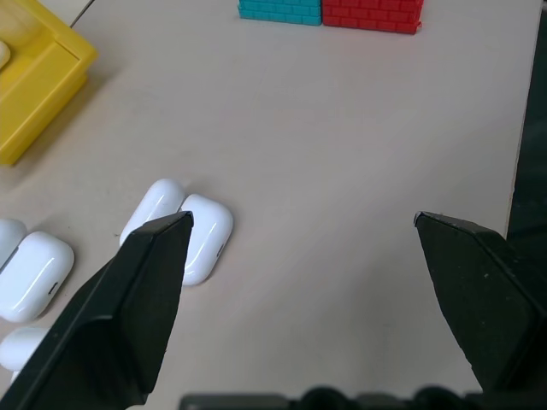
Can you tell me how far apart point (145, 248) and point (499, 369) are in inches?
2.96

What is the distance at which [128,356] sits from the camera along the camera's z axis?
0.204ft

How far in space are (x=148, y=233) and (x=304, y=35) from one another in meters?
0.235

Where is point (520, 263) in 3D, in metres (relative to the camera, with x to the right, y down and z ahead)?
(0.050, 0.011, 0.066)

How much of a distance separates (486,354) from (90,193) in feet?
0.774

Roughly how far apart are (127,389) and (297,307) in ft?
0.365

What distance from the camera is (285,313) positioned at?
16.8 centimetres

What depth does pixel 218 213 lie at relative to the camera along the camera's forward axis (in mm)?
185

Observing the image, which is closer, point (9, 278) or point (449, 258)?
point (449, 258)

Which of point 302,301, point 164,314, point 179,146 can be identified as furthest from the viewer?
point 179,146

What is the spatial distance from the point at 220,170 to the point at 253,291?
8.2 cm

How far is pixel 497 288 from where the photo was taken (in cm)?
6.6

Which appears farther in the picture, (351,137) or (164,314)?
(351,137)

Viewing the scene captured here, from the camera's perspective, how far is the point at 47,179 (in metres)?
0.240

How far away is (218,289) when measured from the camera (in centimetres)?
18.2

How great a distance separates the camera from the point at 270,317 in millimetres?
169

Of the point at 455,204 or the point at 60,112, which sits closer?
the point at 455,204

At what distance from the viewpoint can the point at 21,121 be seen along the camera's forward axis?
0.222m

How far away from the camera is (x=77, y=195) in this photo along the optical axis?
0.229 meters

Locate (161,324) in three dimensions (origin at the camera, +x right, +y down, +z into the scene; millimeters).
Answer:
(-25, 26, 74)

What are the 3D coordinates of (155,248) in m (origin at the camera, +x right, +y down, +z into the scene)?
(-0.025, 0.009, 0.072)

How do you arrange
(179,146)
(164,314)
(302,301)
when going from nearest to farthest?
(164,314), (302,301), (179,146)

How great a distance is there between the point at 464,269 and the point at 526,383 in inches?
0.96
